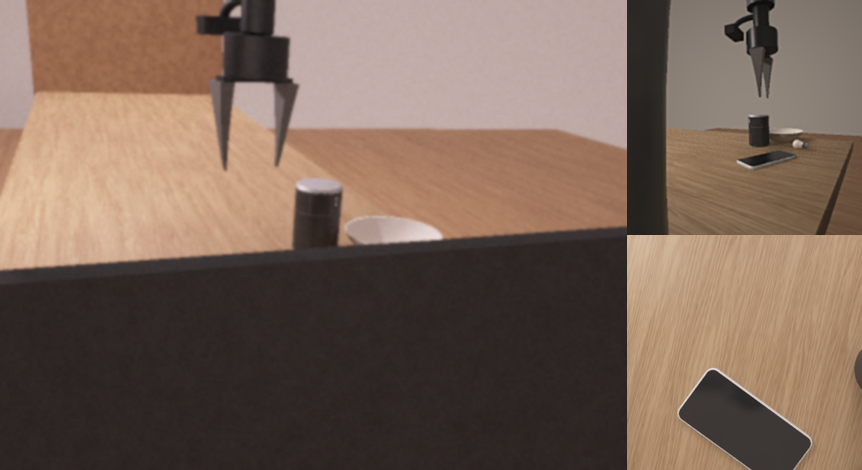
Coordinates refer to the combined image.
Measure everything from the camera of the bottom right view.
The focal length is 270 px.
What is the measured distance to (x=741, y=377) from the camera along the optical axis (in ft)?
1.049

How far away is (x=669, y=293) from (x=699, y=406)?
138 millimetres

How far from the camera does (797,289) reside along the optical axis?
32.2 cm

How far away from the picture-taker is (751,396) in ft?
1.020

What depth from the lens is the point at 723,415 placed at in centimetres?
31.1

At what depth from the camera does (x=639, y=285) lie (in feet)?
1.063

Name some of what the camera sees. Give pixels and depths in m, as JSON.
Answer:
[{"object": "phone", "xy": [745, 427], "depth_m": 0.310}]

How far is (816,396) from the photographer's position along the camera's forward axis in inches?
12.53

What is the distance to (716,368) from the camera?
0.313 meters

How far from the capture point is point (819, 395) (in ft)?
1.044

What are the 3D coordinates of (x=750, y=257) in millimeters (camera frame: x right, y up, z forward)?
(7, 111, 323)

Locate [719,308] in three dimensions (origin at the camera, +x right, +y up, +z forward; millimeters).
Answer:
(-29, 52, 322)
